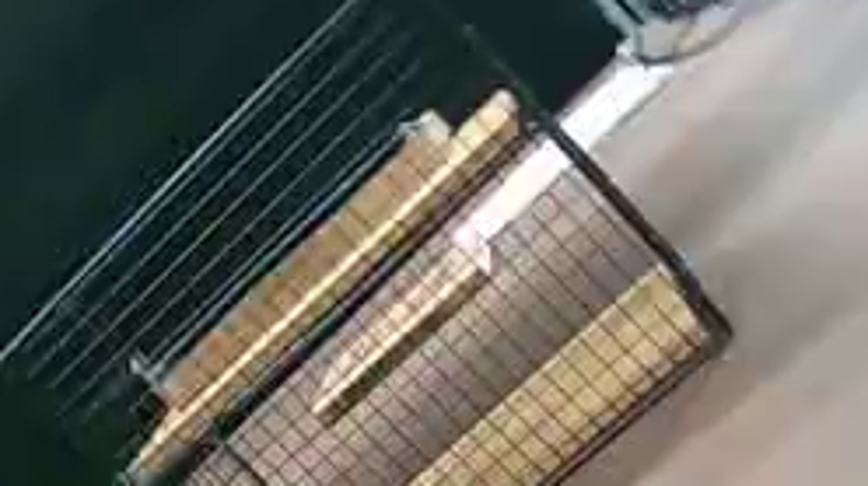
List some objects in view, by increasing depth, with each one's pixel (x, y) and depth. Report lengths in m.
wooden block: [495, 127]; 0.684 m
wooden block: [418, 159]; 0.726 m

